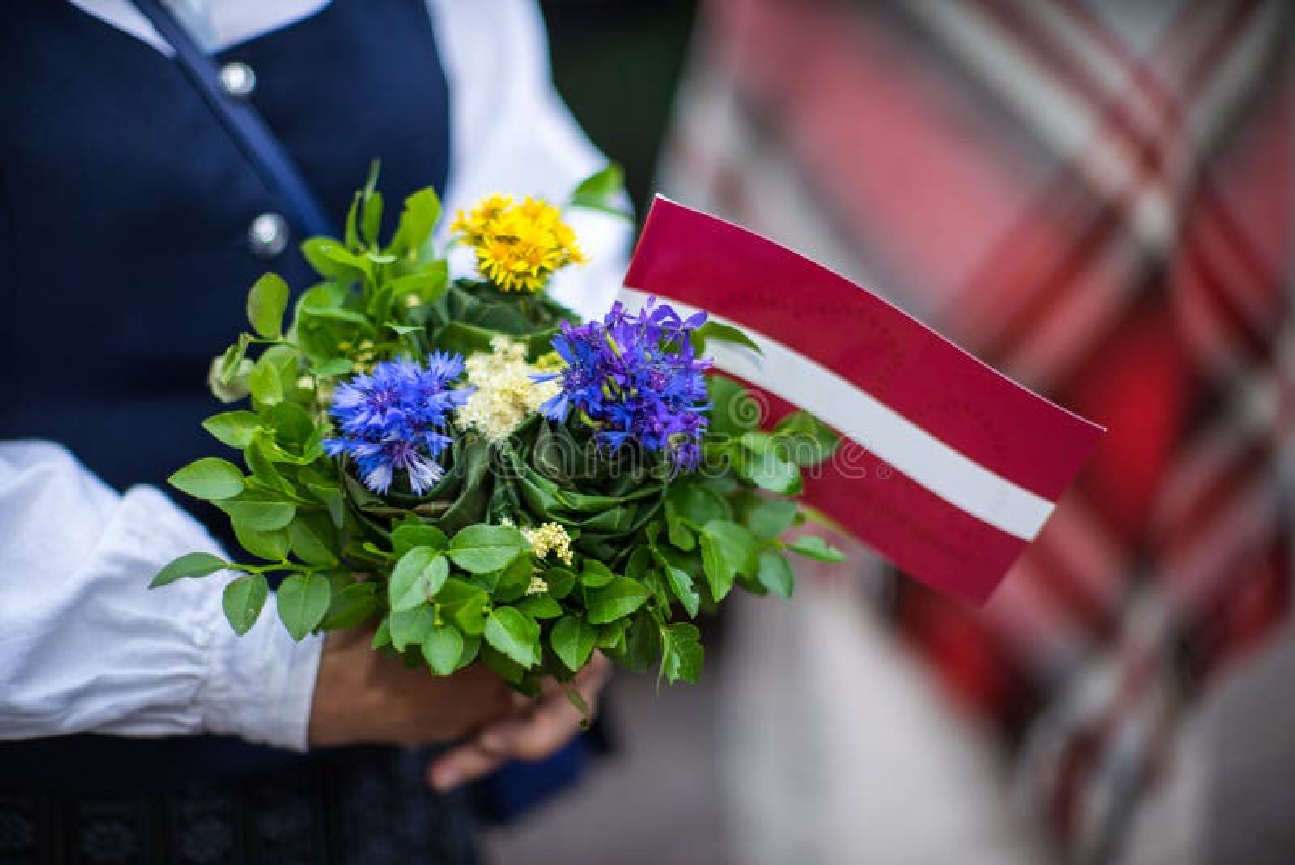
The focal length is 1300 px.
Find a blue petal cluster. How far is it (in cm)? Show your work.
Position in the image: (635, 381)
Opposite edges: (562, 328), (704, 430)
Span in the image = √((704 − 562)² + (430 − 328)²) = 175 px
Actual span ≈ 5.8 cm
Distance = focal length × actual span ÷ span in the image = 1300 × 5.8 ÷ 175 = 43.1 cm
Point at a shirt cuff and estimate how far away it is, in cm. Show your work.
Position in the image: (261, 682)
Opposite edges: (261, 742), (271, 598)
Span in the image = √((271 − 261)² + (742 − 598)²) = 144 px
Actual span ≈ 5.7 cm
Distance = focal length × actual span ÷ span in the image = 1300 × 5.7 ÷ 144 = 51.5 cm
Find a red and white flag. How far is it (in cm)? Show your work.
Position in the image: (883, 399)
Opposite edges: (649, 217), (1038, 532)
Span in the image = √((1038 − 649)² + (532 − 217)²) = 501 px
Actual span ≈ 18.5 cm
Distance = focal length × actual span ÷ span in the image = 1300 × 18.5 ÷ 501 = 48.0 cm
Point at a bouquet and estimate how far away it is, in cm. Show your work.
Position in the image: (492, 454)
Opposite edges: (216, 396), (837, 556)
Span in the image = √((837 − 216)² + (556 − 396)²) = 641 px
Actual span ≈ 22.4 cm
Distance = focal length × actual span ÷ span in the image = 1300 × 22.4 ÷ 641 = 45.4 cm
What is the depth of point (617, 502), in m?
0.457
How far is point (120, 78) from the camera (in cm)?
52.3
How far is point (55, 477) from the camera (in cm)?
49.8
